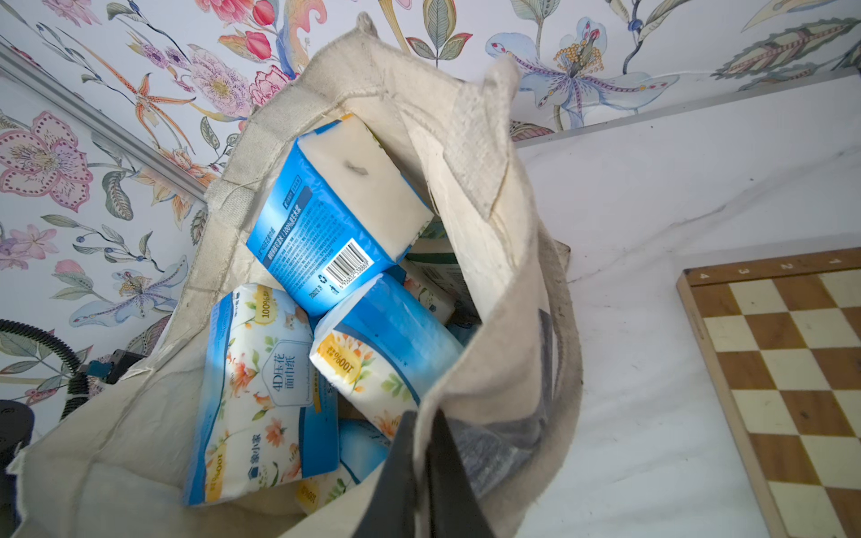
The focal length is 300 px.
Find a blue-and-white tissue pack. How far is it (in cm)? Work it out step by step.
Position in the image: (342, 219)
Opposite edges: (286, 159), (374, 275)
Size in pixels = sqrt((374 - 286)**2 + (275 - 159)**2) = 146 px
Actual size ~ 8.4 cm
Distance from the camera = focal length * actual size / size in pixels = 300 * 8.4 / 146 = 17.3 cm
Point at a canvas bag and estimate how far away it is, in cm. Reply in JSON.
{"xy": [100, 473], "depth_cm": 16.4}
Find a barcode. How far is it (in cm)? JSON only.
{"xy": [351, 262], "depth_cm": 18.6}
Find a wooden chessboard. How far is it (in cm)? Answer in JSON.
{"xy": [772, 312], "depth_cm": 23.0}
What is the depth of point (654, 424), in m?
0.254
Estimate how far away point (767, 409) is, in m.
0.209
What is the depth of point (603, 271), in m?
0.326
